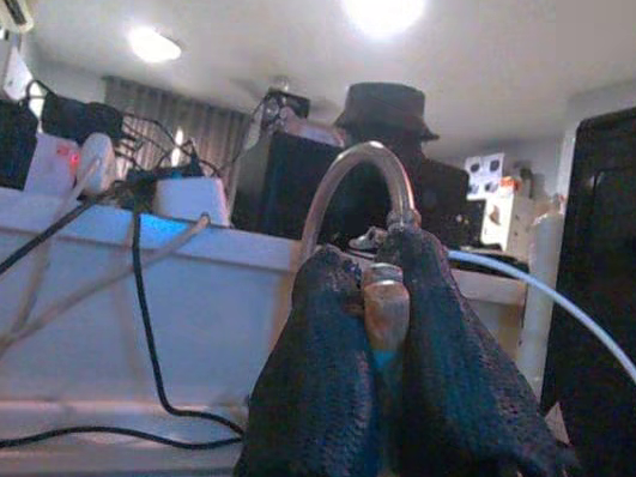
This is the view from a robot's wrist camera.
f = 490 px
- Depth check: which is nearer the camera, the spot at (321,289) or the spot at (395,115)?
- The spot at (321,289), I think.
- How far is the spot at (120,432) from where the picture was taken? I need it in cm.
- About 47.2 centimetres from the camera.
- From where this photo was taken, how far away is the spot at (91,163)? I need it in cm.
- That's 46.3 centimetres.
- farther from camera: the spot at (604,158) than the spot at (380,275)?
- Yes
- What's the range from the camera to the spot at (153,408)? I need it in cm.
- The spot at (153,408) sits about 49.7 centimetres away.
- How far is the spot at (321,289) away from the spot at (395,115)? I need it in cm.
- Straight line: 70.9 centimetres.
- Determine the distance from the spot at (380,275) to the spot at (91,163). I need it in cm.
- approx 45.0 centimetres
